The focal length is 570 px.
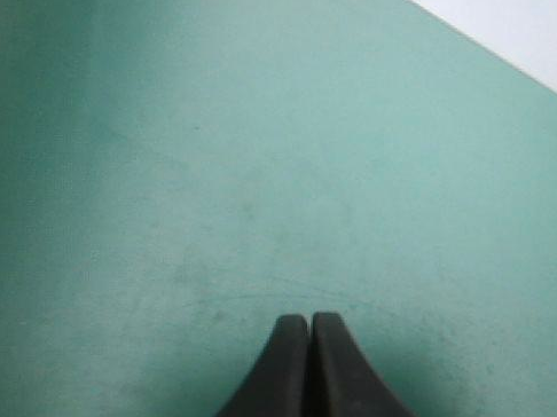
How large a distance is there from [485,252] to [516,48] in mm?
316

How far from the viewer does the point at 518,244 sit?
0.564m

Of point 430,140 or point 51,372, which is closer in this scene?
point 51,372

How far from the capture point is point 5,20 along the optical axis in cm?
39.2

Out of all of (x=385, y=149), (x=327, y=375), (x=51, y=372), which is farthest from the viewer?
(x=385, y=149)

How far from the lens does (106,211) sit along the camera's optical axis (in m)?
0.383

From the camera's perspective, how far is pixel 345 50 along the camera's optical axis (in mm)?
533

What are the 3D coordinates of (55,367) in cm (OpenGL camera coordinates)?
(-13.1, -9.4, -34.4)

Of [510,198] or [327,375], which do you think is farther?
[510,198]

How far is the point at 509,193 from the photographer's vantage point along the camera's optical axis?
58.1 cm

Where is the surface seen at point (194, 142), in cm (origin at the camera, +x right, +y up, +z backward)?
(-6.3, 5.0, -43.0)

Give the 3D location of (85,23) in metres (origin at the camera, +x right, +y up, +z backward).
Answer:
(-0.139, 0.134, -0.419)

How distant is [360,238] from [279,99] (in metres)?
0.137

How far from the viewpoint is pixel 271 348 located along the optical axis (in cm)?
10.0

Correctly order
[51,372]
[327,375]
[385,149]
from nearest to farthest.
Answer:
[327,375]
[51,372]
[385,149]

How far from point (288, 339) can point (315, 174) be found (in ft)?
1.235

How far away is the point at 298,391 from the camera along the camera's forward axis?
0.284 ft

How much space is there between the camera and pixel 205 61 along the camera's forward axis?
457mm

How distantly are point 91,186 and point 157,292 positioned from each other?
83mm

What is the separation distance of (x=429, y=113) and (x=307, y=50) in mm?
142

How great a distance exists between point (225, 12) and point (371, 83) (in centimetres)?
15.2

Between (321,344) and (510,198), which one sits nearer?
(321,344)

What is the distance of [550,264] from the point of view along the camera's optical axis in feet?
1.891
